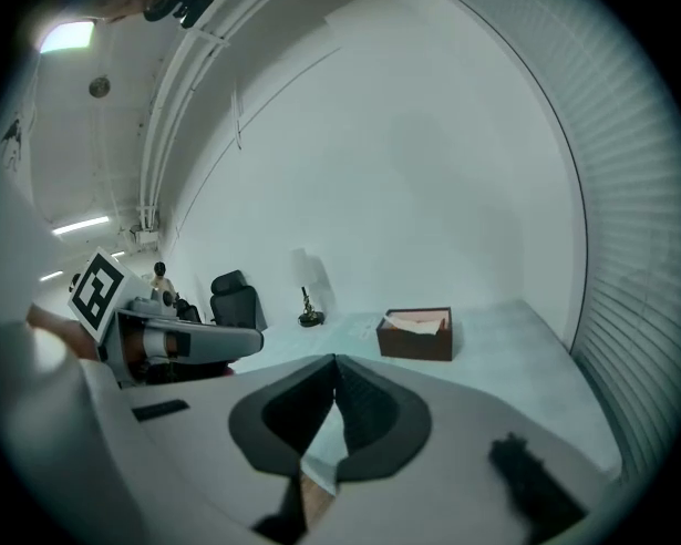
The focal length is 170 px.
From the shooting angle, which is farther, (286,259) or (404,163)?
(286,259)

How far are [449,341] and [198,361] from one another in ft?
1.506

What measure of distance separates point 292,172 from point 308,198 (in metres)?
0.185

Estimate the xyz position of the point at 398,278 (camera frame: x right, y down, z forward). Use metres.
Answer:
(0.240, 0.026, 0.676)

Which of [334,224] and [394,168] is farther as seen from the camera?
[334,224]

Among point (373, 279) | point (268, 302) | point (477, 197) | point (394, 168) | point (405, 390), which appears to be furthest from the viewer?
point (268, 302)

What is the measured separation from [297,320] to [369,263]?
502 mm

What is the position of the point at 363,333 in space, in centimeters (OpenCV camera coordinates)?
(8.8, 23.2, 60.8)

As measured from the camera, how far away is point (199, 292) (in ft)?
6.573

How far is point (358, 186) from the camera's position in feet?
2.148

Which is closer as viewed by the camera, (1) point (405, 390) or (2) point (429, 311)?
(1) point (405, 390)

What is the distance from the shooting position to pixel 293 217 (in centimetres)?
84.9

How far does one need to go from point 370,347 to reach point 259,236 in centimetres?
93.6

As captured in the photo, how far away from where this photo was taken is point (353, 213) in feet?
2.277

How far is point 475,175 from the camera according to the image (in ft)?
1.455

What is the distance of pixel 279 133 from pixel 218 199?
85.3 cm

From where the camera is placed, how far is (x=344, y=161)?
2.127 feet

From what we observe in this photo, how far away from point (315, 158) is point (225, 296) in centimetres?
122.0

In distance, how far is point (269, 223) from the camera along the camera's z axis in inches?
37.21

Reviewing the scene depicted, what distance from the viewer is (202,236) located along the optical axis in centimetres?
152.4

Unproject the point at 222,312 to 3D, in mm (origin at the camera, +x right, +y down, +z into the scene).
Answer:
(-988, 341, 1201)

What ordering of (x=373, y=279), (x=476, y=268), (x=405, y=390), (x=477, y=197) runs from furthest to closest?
1. (x=373, y=279)
2. (x=476, y=268)
3. (x=477, y=197)
4. (x=405, y=390)

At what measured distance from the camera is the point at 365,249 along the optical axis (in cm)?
71.1
